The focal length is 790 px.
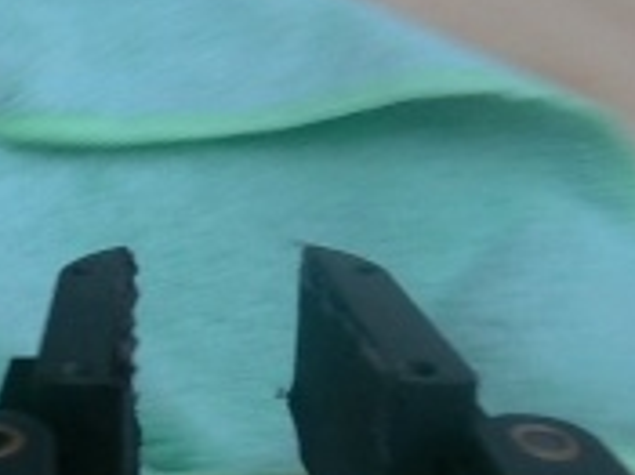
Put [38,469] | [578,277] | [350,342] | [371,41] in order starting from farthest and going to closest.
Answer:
[371,41] → [578,277] → [350,342] → [38,469]

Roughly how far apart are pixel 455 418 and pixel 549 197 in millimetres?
131

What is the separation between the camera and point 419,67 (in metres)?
0.204

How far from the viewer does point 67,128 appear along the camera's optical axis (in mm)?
191

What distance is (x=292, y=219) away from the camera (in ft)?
0.623

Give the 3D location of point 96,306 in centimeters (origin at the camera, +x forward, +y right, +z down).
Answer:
(8.5, -2.4, 0.8)

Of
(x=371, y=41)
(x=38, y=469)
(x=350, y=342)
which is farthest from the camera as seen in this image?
(x=371, y=41)

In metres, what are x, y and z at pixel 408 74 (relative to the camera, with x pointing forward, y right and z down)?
(0.202, 0.021, -0.040)

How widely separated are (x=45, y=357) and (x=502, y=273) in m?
0.132

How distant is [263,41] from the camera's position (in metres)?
0.214

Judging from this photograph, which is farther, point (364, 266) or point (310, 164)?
point (310, 164)

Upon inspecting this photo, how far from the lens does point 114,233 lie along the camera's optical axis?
0.181 m

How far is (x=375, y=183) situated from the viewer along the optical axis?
19.6cm

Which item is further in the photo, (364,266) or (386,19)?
(386,19)

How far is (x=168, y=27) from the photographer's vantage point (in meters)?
0.214

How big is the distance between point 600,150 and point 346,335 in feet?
0.446

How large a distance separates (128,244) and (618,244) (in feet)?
0.366

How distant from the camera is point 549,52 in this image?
227 mm

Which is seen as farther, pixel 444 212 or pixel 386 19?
pixel 386 19

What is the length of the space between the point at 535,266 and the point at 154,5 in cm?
12.0

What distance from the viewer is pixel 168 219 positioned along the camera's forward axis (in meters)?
0.185

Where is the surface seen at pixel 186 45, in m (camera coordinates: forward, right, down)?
(0.211, -0.035, -0.052)

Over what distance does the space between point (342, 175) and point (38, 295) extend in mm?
78
